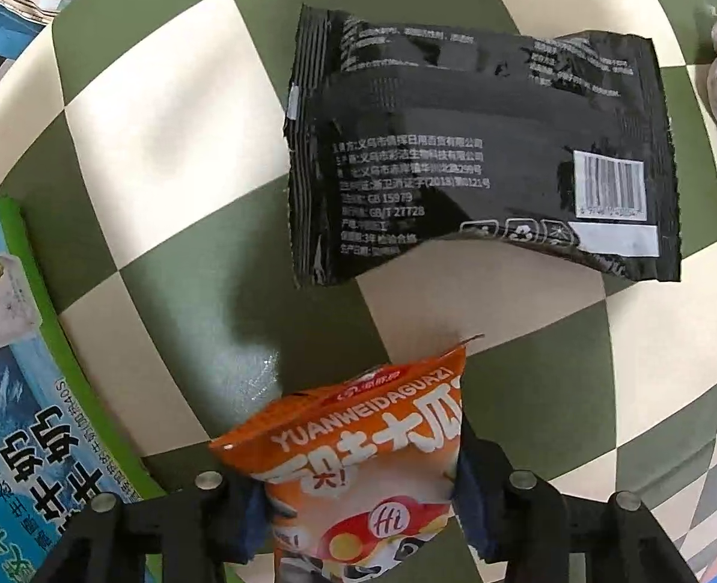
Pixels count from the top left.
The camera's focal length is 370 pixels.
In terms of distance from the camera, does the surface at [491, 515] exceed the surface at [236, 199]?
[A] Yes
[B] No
[B]
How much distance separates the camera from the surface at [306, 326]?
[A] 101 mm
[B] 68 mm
[A]
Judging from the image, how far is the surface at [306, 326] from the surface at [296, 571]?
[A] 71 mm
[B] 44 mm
[A]
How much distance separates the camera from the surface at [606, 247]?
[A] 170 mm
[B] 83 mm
[B]
